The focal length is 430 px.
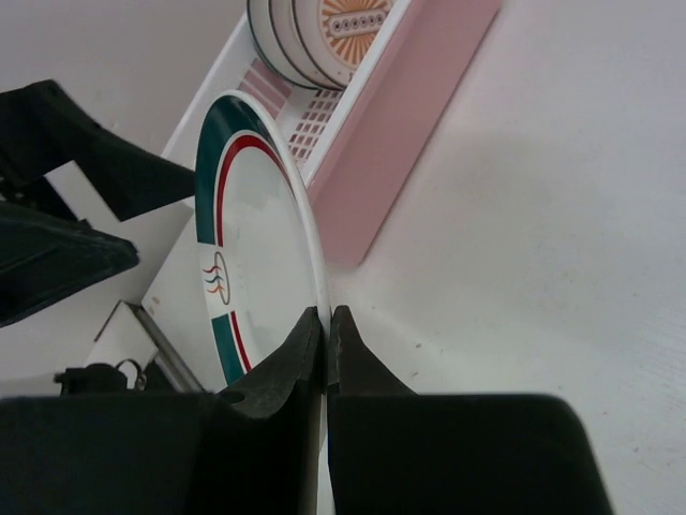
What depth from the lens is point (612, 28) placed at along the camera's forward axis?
0.408 m

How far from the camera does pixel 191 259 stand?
2.344 ft

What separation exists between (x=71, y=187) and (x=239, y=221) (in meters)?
0.587

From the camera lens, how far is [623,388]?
0.981 ft

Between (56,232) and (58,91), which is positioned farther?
(58,91)

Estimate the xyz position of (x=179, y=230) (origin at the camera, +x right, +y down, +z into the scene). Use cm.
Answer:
(-31.8, -5.9, 81.1)

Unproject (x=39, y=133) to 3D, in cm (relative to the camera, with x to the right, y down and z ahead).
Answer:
(-18.8, -7.8, 25.8)

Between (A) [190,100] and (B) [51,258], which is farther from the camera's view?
(A) [190,100]

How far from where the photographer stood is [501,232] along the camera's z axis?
40.0cm

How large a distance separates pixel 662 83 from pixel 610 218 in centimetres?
13.1

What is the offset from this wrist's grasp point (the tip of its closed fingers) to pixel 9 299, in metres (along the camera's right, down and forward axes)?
(-0.160, 0.000, 0.056)

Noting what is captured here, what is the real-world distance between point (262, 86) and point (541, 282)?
472mm

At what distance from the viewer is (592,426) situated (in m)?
0.301

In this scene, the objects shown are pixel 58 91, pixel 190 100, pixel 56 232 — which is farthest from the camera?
pixel 190 100

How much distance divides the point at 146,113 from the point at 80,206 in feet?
0.620

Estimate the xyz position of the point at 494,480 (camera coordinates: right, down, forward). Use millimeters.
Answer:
(10, 15, 29)

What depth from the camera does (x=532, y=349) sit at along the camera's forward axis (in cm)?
34.6

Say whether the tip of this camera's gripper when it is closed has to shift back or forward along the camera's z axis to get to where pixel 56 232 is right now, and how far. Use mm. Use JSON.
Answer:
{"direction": "forward", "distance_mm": 45}

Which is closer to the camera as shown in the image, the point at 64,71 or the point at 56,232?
the point at 56,232

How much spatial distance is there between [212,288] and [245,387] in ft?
0.684

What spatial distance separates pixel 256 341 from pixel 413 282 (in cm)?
23.0

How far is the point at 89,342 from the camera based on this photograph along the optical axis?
0.786m

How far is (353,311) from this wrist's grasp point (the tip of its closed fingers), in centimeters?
32.3

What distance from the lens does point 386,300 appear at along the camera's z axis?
1.470 feet

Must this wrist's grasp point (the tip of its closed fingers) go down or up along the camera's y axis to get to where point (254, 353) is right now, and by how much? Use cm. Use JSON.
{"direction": "down", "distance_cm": 3.4}

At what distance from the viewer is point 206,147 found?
0.229 m

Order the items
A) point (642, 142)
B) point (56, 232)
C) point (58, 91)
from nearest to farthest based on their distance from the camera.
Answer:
point (56, 232)
point (58, 91)
point (642, 142)
